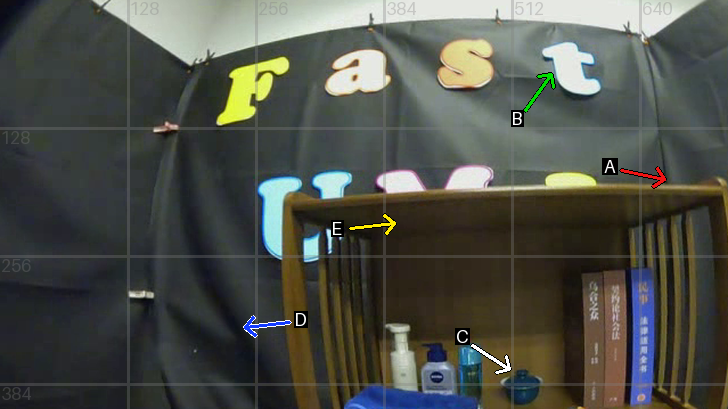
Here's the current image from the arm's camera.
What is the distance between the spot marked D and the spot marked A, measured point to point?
148.3 cm
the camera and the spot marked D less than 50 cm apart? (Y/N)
N
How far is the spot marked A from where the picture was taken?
93.7 cm
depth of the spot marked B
116.2 cm
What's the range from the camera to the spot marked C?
62.4 cm
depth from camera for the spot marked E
58.6 cm
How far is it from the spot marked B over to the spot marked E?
101.7 cm
